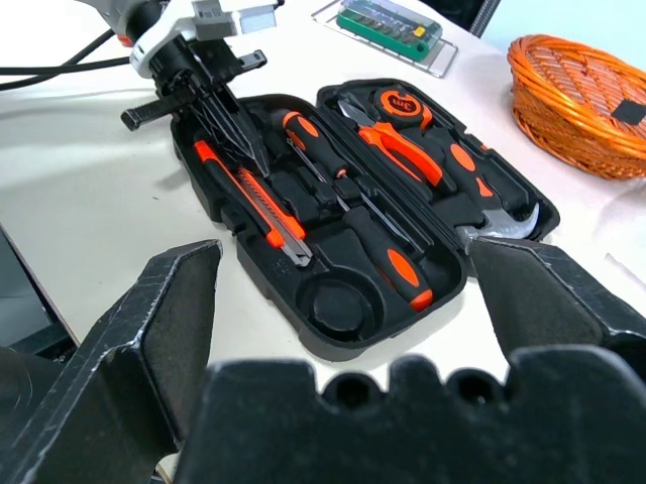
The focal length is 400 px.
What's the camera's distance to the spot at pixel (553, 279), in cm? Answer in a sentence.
I'd estimate 7.0 cm.

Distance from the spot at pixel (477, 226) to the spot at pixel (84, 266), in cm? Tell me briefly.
30.1 cm or so.

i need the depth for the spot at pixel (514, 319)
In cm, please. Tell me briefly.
Roughly 8.5 cm from the viewpoint.

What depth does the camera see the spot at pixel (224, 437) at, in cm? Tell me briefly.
Somewhere near 5.1 cm.

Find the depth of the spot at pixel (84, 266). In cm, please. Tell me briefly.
Maybe 25.1 cm.

